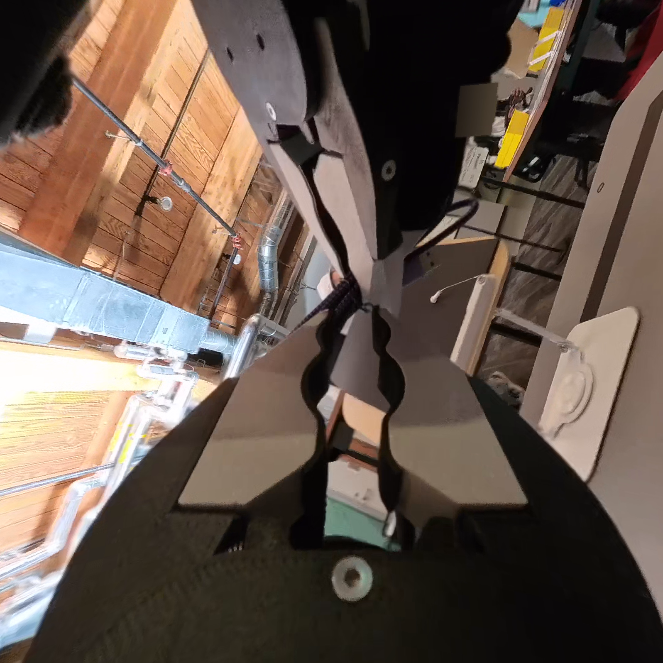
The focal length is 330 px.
Point column 261, row 197 is how far from the camera? I need it in meters. Just the number.
4.51

Compute the depth of point column 301, row 232 in camera coordinates. I need it in meters. Just the number.
4.74

checking depth order, point column 25, row 109 or point column 3, row 620 nearer the camera?
point column 25, row 109

